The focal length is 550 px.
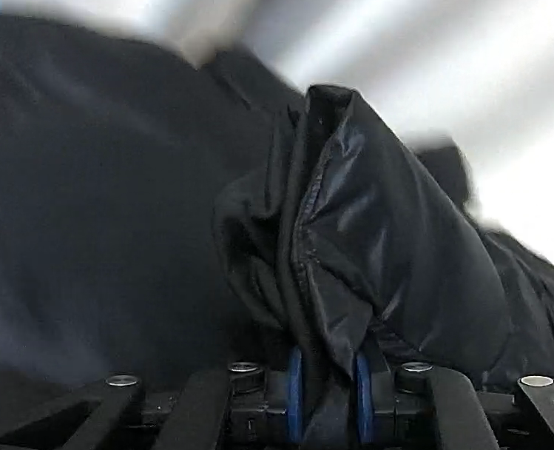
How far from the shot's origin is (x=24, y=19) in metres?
0.247

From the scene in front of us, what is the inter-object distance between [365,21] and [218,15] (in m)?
0.108

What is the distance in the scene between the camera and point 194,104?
288 mm

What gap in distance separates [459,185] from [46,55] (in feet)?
0.964

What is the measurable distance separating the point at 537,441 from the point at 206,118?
0.802ft

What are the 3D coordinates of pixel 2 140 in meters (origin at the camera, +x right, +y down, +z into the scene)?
(-0.112, -0.033, 0.206)

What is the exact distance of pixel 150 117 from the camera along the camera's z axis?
0.861 feet

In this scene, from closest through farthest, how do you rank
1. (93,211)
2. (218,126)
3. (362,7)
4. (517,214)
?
(93,211) → (218,126) → (362,7) → (517,214)

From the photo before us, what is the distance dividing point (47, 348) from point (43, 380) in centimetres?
1.1

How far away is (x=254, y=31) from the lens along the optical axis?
406 mm

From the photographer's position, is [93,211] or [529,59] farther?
[529,59]

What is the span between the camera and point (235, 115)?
30.9 centimetres

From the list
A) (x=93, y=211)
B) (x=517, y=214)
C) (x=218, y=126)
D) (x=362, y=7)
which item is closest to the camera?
(x=93, y=211)

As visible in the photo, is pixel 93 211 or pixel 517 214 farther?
pixel 517 214

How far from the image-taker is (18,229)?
188mm

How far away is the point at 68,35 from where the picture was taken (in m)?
0.258

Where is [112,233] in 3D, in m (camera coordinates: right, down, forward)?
(-0.064, 0.004, 0.212)

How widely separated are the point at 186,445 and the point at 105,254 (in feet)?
0.465

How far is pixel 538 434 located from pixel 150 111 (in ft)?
0.762

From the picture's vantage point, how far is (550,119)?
1.375ft

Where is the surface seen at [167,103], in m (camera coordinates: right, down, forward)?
(-0.056, -0.061, 0.276)

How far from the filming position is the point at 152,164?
0.245m
